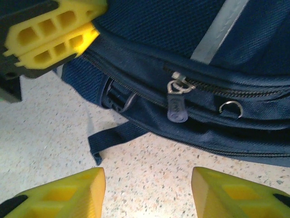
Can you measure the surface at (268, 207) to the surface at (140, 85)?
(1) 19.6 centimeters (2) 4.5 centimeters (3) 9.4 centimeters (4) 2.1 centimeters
3
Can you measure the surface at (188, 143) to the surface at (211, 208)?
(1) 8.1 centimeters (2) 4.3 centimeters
1
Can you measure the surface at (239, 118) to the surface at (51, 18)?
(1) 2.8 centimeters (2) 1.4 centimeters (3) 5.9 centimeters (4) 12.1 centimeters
4
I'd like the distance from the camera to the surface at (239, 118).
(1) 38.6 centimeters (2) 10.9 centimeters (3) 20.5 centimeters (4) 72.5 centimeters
2
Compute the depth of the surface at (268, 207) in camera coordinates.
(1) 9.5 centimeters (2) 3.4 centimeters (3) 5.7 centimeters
3
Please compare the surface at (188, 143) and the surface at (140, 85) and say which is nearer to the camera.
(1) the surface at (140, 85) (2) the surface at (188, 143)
1
